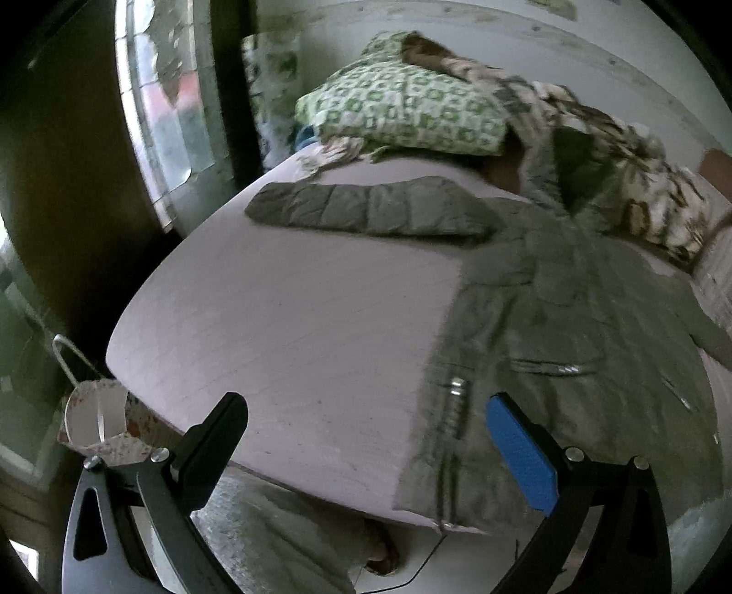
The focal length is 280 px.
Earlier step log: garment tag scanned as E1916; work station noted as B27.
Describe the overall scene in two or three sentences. A dark padded coat with zippers is spread out on a pale bed, with one sleeve stretched out to the side. A green-and-white patterned pillow and a bunched-up floral blanket lie at the far side of the bed. Two gripper arms, one with a blue inner pad, reach in from the bottom of the view.
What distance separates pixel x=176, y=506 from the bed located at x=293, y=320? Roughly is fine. 26 cm.
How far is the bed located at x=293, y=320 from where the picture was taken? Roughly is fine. 30 cm.
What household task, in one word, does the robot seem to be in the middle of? Folding
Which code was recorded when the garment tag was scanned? The code was E1916
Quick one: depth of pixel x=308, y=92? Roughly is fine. 77 cm.
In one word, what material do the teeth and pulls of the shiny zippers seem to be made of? Metal
